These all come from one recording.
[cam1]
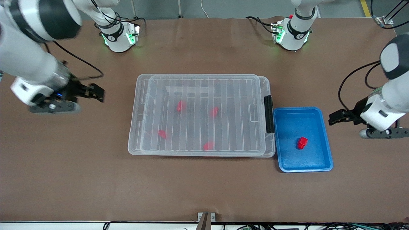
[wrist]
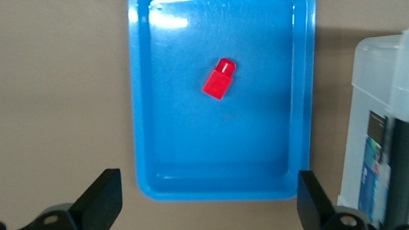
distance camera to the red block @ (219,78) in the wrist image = 17 in.
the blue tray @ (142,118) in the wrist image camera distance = 18 in.
